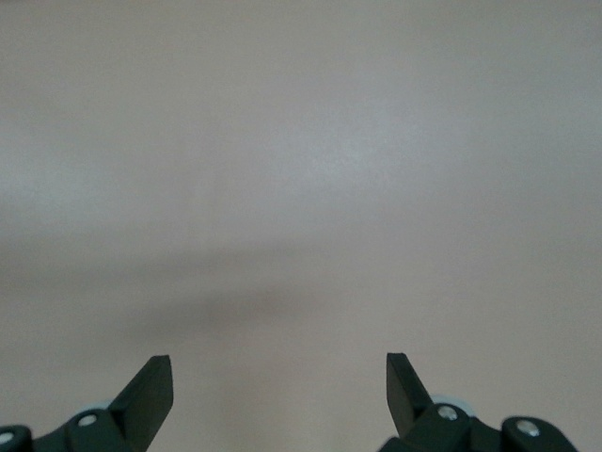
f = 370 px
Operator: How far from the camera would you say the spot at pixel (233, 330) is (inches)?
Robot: 25.1
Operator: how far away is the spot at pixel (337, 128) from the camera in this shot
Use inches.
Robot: 23.9
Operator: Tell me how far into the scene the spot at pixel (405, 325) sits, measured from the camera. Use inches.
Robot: 25.1
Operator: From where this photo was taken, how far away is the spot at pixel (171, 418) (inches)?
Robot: 25.8
